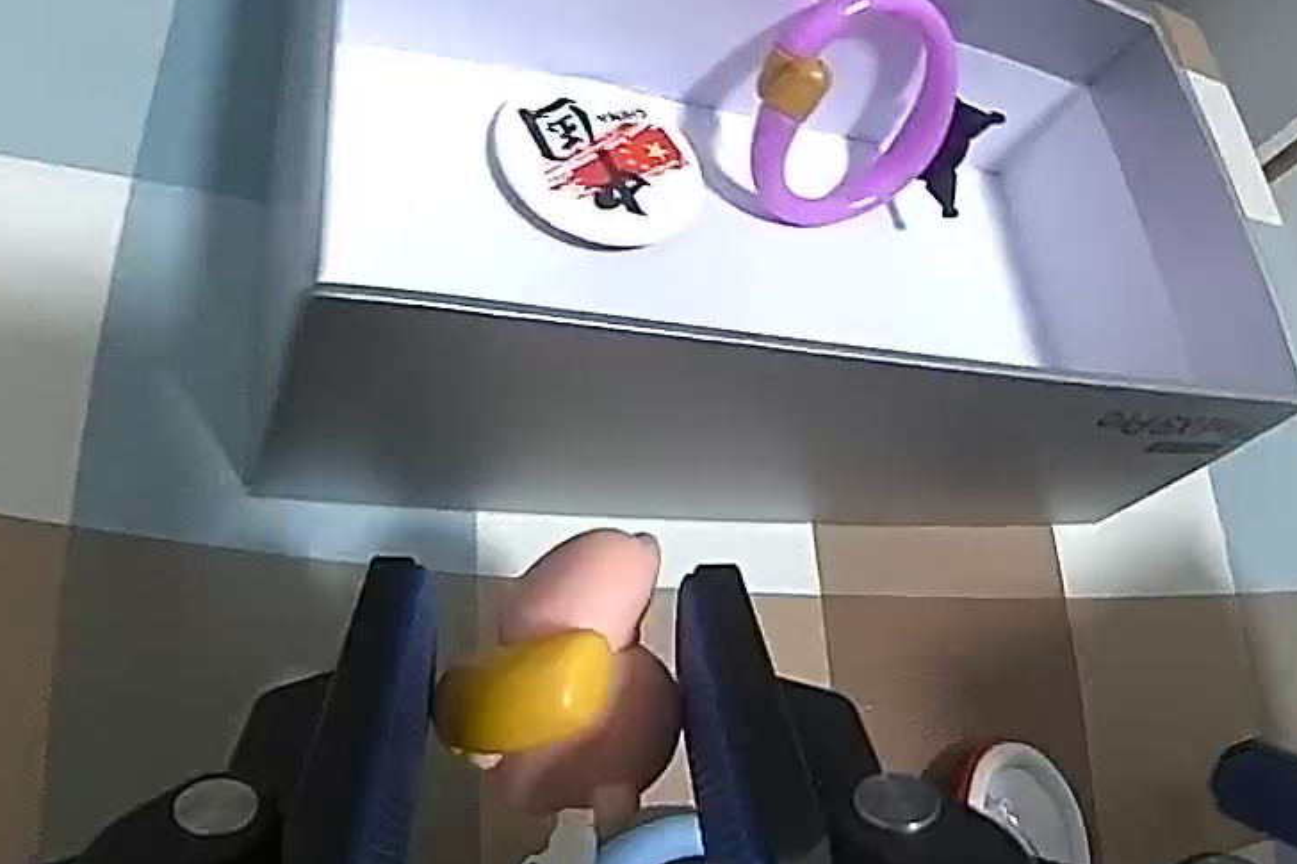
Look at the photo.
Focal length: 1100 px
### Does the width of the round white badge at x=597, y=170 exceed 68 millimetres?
No.

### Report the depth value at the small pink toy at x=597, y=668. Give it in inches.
4.1 inches or so.

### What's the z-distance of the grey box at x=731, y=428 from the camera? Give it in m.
Estimated at 0.149 metres.

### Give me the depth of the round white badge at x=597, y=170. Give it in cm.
Maybe 20.6 centimetres.

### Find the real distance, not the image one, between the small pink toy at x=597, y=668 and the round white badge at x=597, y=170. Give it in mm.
Just about 119 millimetres.

